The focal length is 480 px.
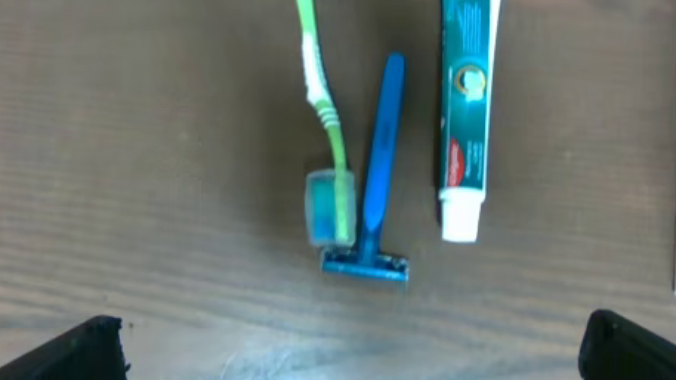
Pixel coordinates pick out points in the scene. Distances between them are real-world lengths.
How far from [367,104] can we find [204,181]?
92 mm

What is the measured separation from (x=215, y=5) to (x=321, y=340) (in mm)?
184

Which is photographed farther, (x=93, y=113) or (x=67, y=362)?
(x=93, y=113)

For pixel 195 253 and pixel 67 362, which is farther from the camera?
pixel 195 253

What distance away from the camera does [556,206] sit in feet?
0.789

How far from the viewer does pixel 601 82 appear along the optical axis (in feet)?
0.813

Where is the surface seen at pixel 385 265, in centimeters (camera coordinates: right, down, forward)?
(2.3, 3.6, 23.3)

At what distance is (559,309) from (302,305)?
0.411 ft

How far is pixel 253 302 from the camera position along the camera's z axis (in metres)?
0.238

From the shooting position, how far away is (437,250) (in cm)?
23.9

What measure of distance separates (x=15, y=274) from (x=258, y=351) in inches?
5.04

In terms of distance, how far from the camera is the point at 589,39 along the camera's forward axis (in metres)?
0.251

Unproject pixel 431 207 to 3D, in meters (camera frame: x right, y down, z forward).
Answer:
(0.047, 0.009, 0.242)

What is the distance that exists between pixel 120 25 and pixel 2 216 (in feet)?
0.381

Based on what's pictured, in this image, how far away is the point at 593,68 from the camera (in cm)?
24.9

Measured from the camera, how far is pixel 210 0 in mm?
257

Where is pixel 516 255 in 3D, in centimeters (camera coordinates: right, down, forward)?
(8.9, 3.2, 23.8)

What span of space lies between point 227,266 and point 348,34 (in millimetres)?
136

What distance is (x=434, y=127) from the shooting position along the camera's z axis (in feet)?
0.809

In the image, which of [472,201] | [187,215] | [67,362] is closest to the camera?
[67,362]

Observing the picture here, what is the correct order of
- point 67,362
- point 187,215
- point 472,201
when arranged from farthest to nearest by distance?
point 187,215 → point 472,201 → point 67,362

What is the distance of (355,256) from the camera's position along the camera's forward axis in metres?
0.232
